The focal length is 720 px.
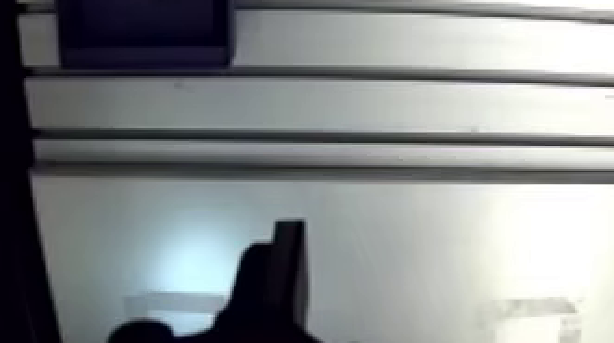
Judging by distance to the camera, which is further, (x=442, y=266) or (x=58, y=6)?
(x=442, y=266)

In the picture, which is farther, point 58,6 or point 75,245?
point 75,245

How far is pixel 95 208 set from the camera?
551 millimetres

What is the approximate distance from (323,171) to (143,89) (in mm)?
149

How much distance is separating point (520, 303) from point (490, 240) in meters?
0.07

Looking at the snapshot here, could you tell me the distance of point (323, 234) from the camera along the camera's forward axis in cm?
55.4

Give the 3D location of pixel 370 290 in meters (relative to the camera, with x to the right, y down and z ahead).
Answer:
(0.051, 0.097, 0.577)

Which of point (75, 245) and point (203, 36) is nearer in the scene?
point (203, 36)

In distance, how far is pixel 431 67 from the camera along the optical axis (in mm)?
514

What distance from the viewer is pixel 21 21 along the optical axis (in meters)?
0.50

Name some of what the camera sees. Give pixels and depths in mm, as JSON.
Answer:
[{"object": "slotted aluminium table", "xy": [596, 56], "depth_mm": 502}]

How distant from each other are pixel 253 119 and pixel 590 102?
0.26 metres

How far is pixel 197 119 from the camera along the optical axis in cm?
53.1

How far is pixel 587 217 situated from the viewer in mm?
545

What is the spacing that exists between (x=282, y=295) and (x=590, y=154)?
46.3 centimetres

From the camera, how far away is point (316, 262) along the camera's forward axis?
1.858 feet

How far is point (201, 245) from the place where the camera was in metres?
0.56

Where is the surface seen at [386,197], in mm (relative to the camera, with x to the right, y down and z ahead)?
(61, 20, 543)
